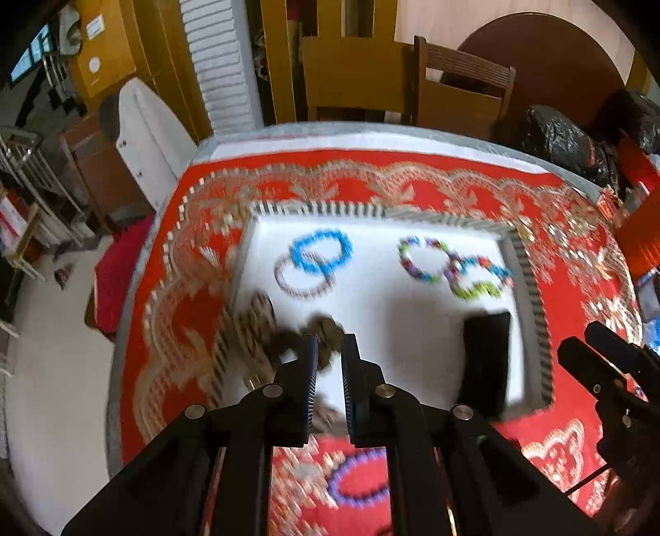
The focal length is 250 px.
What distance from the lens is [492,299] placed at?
0.822 ft

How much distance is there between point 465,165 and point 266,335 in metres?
0.420

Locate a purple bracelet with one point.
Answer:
[359, 478]

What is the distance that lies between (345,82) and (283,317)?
800 millimetres

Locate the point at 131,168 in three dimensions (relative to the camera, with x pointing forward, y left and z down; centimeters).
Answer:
(56.6, 63.2, -34.4)

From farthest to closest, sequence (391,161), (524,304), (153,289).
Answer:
(391,161), (153,289), (524,304)

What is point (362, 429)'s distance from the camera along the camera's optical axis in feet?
0.218

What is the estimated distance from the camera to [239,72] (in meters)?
0.637

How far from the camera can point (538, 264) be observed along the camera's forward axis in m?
0.278

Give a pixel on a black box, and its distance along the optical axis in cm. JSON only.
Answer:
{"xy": [487, 363], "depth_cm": 19.4}

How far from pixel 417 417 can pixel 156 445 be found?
7.7 cm

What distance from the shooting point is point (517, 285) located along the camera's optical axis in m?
0.251

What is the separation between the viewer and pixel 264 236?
28.6 cm

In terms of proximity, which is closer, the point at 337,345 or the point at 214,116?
the point at 337,345

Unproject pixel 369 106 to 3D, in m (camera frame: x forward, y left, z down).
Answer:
(0.726, -0.134, -0.588)

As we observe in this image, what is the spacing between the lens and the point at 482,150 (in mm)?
408

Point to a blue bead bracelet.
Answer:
(322, 252)

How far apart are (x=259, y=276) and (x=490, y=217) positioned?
329mm

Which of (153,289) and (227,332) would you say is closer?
(227,332)

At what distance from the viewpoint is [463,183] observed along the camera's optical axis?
0.349 m
